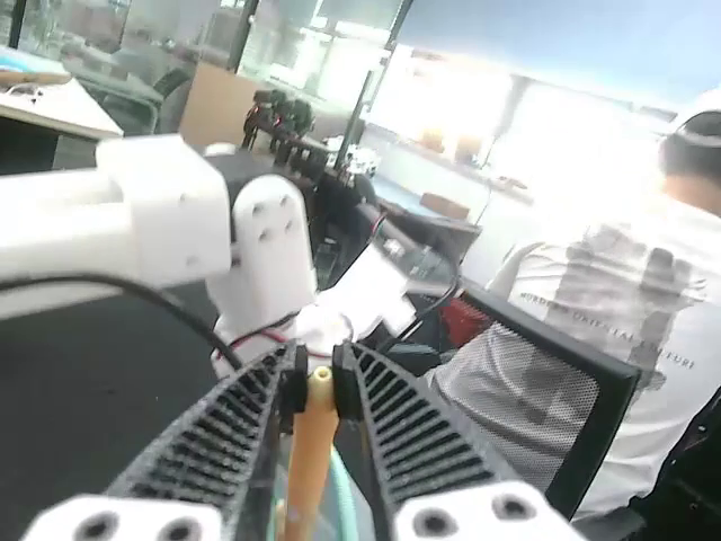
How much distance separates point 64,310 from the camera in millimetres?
519

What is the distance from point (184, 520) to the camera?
0.230 feet

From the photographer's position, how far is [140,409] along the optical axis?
1.436ft

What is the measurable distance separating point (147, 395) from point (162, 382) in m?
0.023

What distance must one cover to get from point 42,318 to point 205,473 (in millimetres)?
498

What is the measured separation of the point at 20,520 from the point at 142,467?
0.319m

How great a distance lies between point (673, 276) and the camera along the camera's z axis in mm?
715

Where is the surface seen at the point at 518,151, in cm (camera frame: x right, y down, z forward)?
(82.0, -55.2, 255.8)

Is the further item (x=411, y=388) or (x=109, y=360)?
(x=109, y=360)

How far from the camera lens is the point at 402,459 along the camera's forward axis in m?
0.087

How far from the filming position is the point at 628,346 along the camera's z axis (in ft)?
2.409

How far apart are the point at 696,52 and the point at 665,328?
5.949 feet

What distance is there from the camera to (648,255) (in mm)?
730

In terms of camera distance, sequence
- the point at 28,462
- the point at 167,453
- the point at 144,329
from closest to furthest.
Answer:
the point at 167,453, the point at 28,462, the point at 144,329

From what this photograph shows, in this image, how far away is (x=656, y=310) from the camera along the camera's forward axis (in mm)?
721

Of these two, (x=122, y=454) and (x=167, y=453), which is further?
(x=122, y=454)

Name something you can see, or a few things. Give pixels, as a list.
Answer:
- pen (310,451)

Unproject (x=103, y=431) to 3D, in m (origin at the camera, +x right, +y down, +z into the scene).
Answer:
(-0.197, 0.132, 0.403)
